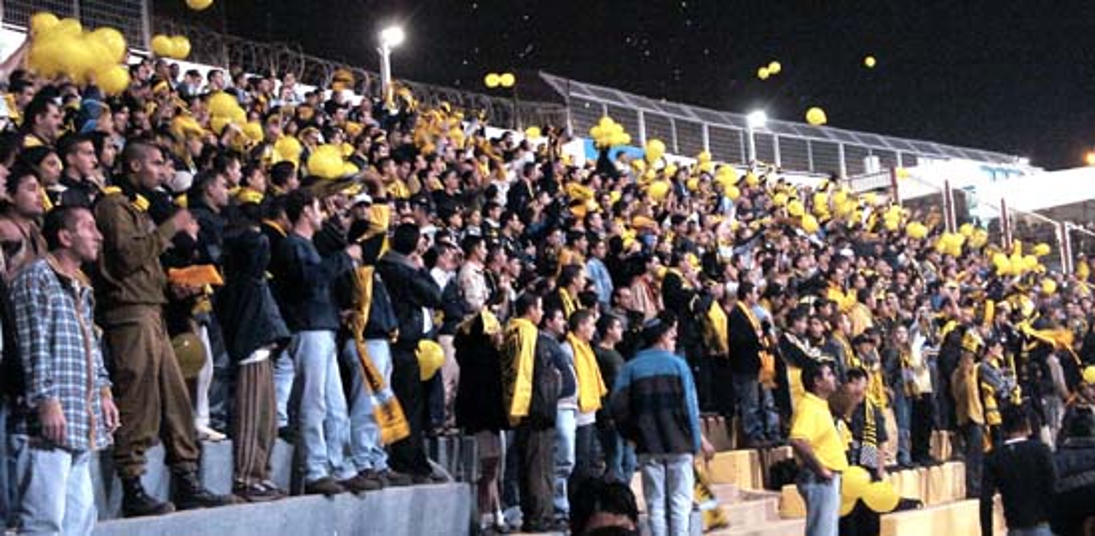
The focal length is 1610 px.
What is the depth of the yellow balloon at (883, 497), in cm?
1231.2
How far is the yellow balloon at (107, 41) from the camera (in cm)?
1137.5
